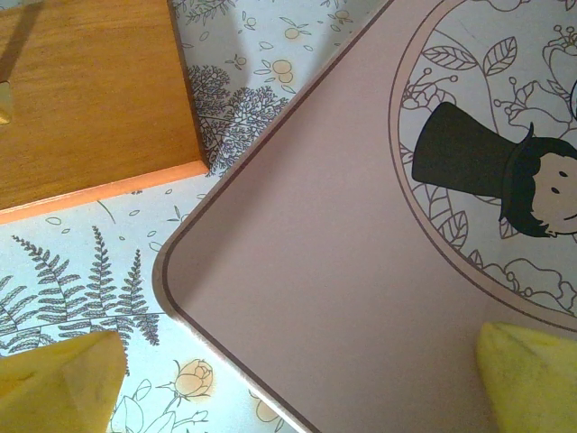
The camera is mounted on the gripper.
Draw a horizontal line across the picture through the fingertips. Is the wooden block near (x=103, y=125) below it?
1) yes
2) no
2) no
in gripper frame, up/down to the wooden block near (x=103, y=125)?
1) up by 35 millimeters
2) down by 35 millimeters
1) up by 35 millimeters
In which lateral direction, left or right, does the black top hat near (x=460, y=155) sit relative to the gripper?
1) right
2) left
1) right
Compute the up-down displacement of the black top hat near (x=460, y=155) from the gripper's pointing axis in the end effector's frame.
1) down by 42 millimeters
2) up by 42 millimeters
2) up by 42 millimeters
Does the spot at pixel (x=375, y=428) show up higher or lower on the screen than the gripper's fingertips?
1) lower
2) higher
1) lower
